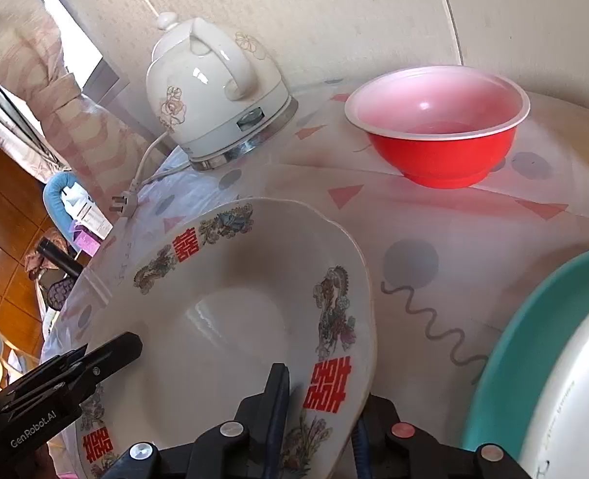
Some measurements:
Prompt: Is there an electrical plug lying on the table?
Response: Yes, a plug on a cord is lying on the table.

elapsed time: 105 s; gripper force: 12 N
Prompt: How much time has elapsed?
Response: 105 s

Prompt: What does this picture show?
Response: A black gripper is at a decorated white dish on a cloth-covered table, with other dishes and a kettle around it.

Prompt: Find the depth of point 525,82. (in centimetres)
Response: 19.9cm

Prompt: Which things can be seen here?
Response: Decorated white dish, red bowl, kettle, teal dish, patterned cloth, black gripper

